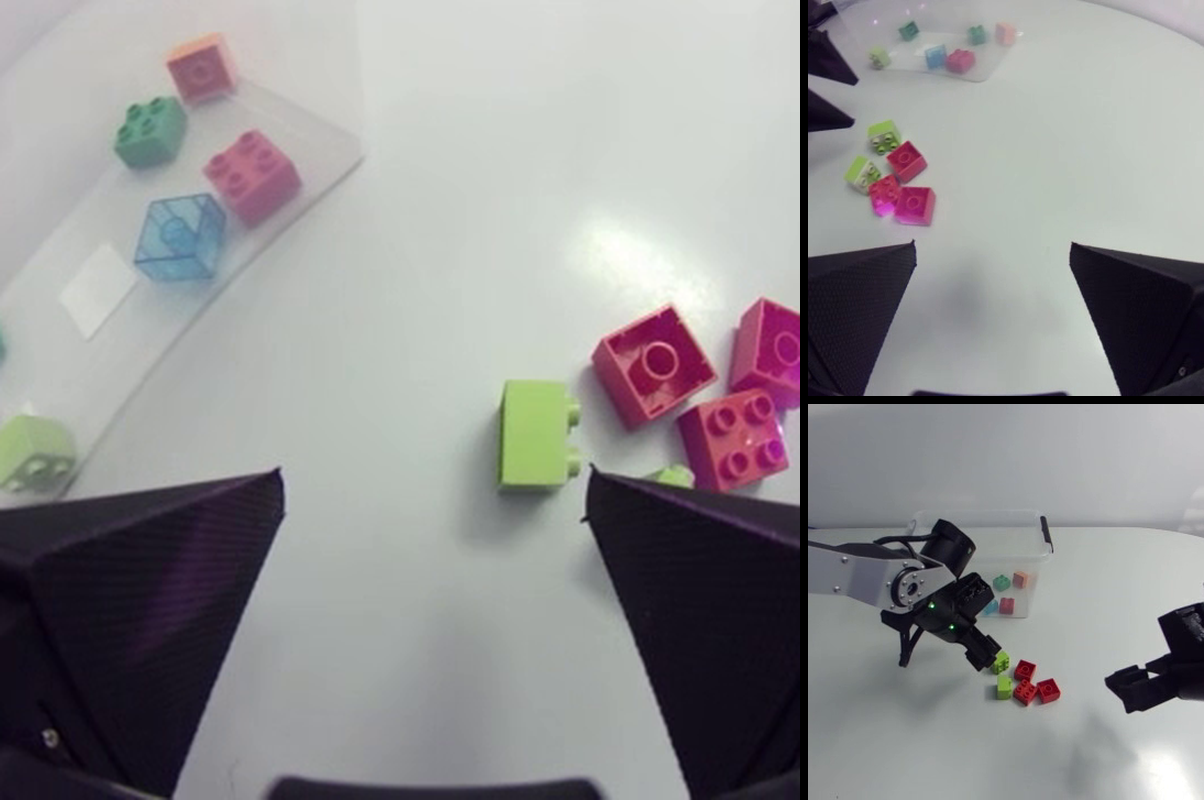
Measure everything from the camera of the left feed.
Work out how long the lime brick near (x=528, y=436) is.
It comes to about 0.033 meters.
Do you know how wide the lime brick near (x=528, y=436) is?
Around 0.021 meters, I'd say.
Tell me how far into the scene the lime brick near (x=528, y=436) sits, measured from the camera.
I'd say 0.148 meters.
